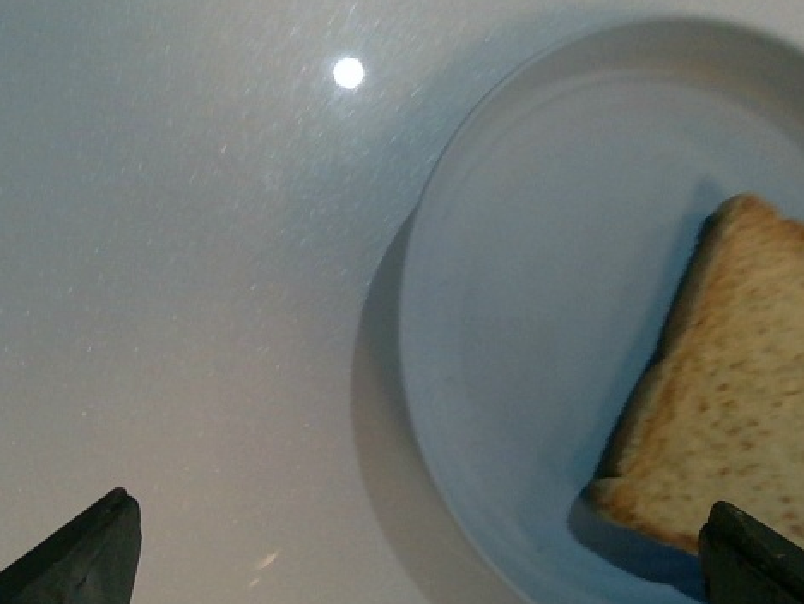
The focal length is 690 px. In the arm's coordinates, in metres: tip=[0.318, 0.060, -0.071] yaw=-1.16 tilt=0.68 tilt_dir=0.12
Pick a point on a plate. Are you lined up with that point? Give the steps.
Plate: pixel (544, 297)
Spot straight below the gripper: (290, 486)
Offset right in the picture ≈ 0.080 m
Offset up in the picture ≈ 0.062 m
Picture right, in the arm's axes = (cos(yaw), sin(yaw)) = (cos(-1.16), sin(-1.16)) = (0.399, -0.917)
Picture up, in the arm's axes = (-sin(yaw), cos(yaw)) = (0.917, 0.399)
Move = offset right × picture right + offset up × picture up = 0.080 × (0.399, -0.917) + 0.062 × (0.917, 0.399) = (0.089, -0.049) m
New position = tip + move = (0.318, 0.060) + (0.089, -0.049) = (0.407, 0.011) m
Distance to move = √(0.089² + (-0.049)²) = 0.102 m
Lined up (within 0.02 m)? 0.102 ≥ 0.02, so no
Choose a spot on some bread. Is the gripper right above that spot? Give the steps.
Bread: pixel (784, 417)
Spot straight below the gripper: (290, 486)
Offset right in the picture ≈ 0.137 m
Offset up in the picture ≈ 0.023 m
Picture right, in the arm's axes = (cos(yaw), sin(yaw)) = (cos(-1.16), sin(-1.16)) = (0.399, -0.917)
Picture up, in the arm's axes = (-sin(yaw), cos(yaw)) = (0.917, 0.399)
Move = offset right × picture right + offset up × picture up = 0.137 × (0.399, -0.917) + 0.023 × (0.917, 0.399) = (0.076, -0.116) m
New position = tip + move = (0.318, 0.060) + (0.076, -0.116) = (0.394, -0.056) m
Distance to move = √(0.076² + (-0.116)²) = 0.139 m
Lined up (within 0.02 m)? 0.139 ≥ 0.02, so no
